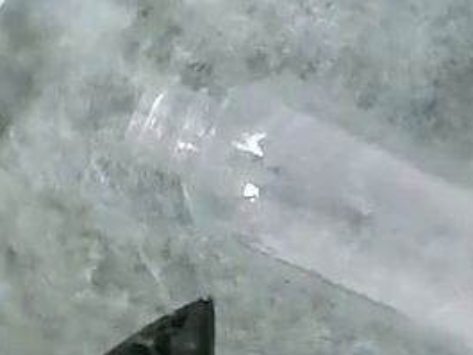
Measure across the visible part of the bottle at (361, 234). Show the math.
True size ≈ 3.9 cm
Edge pixels: (337, 286), (399, 156)
Size in pixels = √((399 - 337)² + (286 - 156)²) = 144 px
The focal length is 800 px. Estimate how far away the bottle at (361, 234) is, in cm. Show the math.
Distance = focal length · true size / size in pixels = 800 · 3.9 / 144 = 21.7 cm
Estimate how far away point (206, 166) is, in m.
0.203
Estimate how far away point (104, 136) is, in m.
0.197
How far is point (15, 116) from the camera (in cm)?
19.3
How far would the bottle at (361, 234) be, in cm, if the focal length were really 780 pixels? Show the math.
Distance = focal length · true size / size in pixels = 780 · 3.9 / 144 = 21.1 cm
